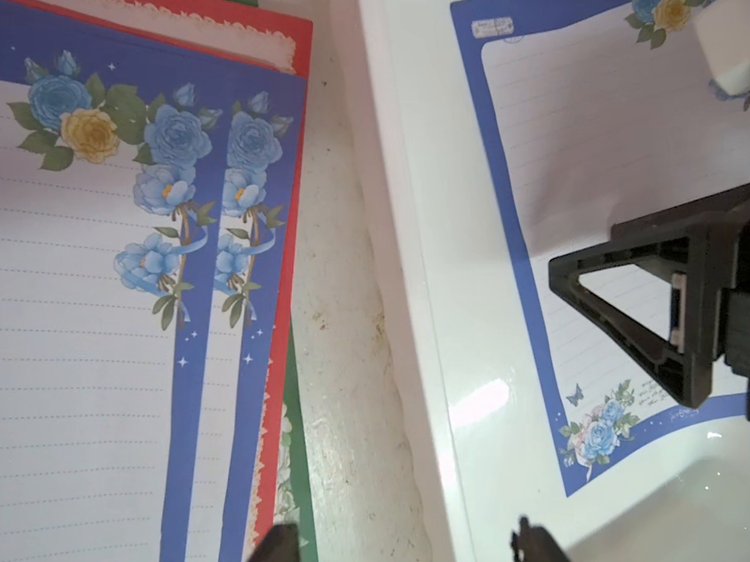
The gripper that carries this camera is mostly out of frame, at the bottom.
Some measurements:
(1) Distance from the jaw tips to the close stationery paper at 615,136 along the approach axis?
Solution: 22.6 cm.
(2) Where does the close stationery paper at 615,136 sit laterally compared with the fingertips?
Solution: 11.8 cm to the right.
